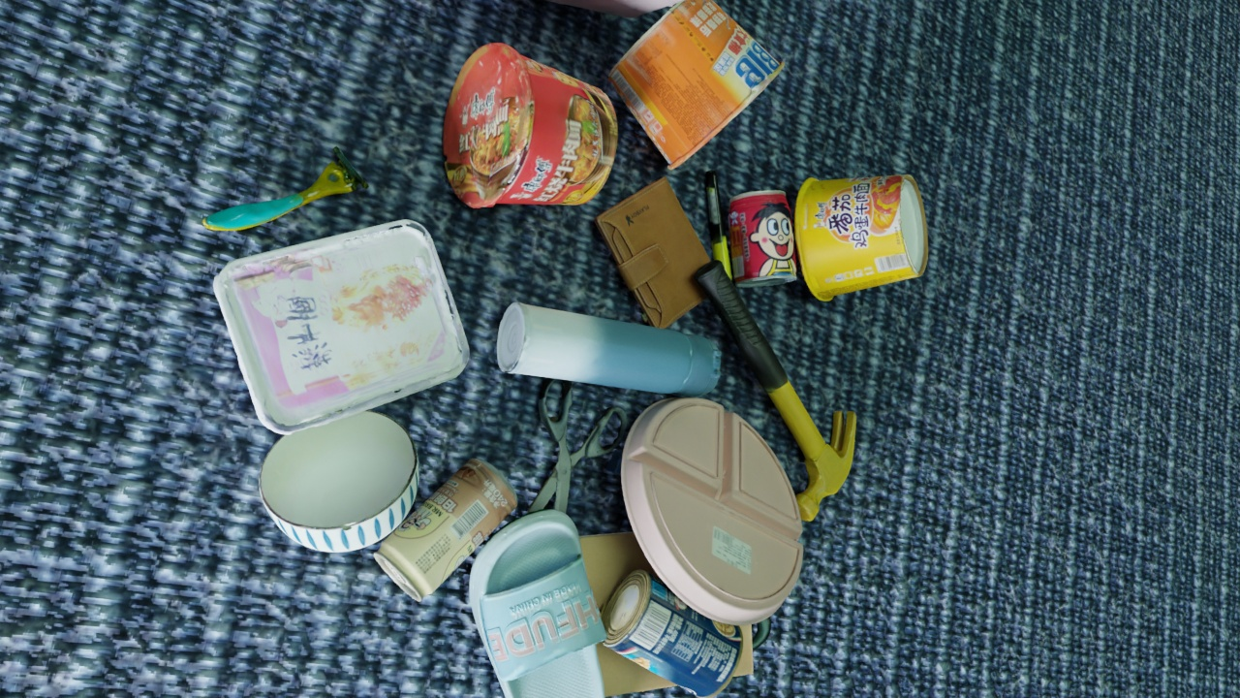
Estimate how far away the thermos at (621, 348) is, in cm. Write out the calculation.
Opposite edges: (497, 335), (720, 366)
True span across the line of sight ≈ 21.2 cm
Span in pixels = √((720 − 497)² + (366 − 335)²) = 225 px
Focal length ≈ 890 px
Distance = focal length × true span ÷ span in pixels = 890 × 21.2 ÷ 225 = 83.9 cm
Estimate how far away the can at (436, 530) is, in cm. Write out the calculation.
Opposite edges: (501, 472), (393, 581)
True span across the line of sight ≈ 12.8 cm
Span in pixels = √((501 − 393)² + (581 − 472)²) = 153 px
Distance = focal length × true span ÷ span in pixels = 890 × 12.8 ÷ 153 = 74.5 cm
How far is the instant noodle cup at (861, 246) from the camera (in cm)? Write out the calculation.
Opposite edges: (794, 236), (927, 236)
True span across the line of sight ≈ 14.4 cm
Span in pixels = 927 − 794 = 133 px
Distance = focal length × true span ÷ span in pixels = 890 × 14.4 ÷ 133 = 96.4 cm
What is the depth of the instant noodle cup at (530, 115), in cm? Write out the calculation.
Opposite edges: (443, 124), (617, 124)
True span across the line of sight ≈ 15.3 cm
Span in pixels = 617 − 443 = 174 px
Distance = focal length × true span ÷ span in pixels = 890 × 15.3 ÷ 174 = 78.3 cm
